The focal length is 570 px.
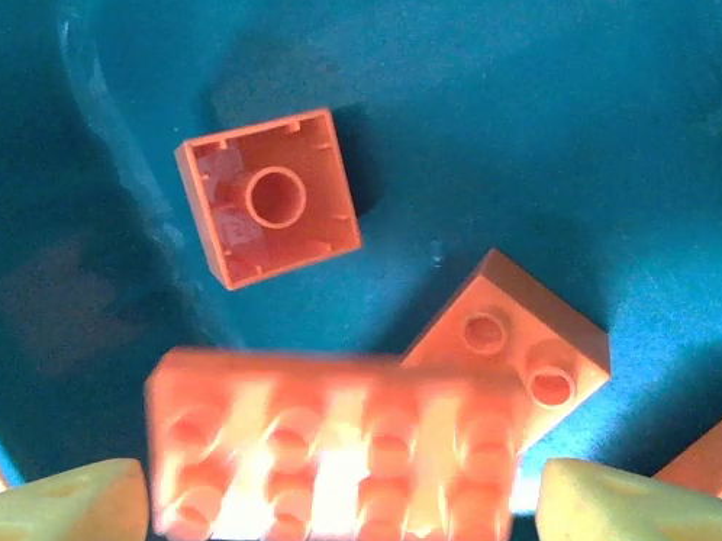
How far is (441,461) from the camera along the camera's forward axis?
105 mm

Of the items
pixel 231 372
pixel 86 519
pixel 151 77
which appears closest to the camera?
pixel 86 519

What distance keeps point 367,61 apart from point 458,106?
2.3 centimetres

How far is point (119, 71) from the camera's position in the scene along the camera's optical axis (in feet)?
0.48

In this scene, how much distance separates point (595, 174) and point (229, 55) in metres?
0.09

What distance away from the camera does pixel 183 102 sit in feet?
0.47

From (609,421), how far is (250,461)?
83 mm

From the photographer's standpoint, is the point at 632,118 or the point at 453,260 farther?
the point at 453,260

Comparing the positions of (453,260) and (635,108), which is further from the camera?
(453,260)

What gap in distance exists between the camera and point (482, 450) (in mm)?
102

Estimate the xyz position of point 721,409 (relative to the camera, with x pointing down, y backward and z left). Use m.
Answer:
(0.029, -0.121, -0.075)

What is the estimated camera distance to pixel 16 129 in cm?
13.5

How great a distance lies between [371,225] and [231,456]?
0.06m

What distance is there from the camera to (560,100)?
11.5 centimetres

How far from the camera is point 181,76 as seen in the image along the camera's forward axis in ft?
0.47

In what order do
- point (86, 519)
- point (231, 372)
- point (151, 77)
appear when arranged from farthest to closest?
point (151, 77) → point (231, 372) → point (86, 519)

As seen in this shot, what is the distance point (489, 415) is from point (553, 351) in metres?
0.02

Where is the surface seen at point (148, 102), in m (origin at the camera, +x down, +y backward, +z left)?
(-0.044, -0.147, 0.056)

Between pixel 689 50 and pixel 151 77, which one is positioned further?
pixel 151 77

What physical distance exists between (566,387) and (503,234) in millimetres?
35

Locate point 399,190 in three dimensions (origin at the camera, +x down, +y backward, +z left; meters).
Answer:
(-0.018, -0.132, -0.009)

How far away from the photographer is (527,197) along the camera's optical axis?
0.12m

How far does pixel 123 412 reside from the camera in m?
0.14
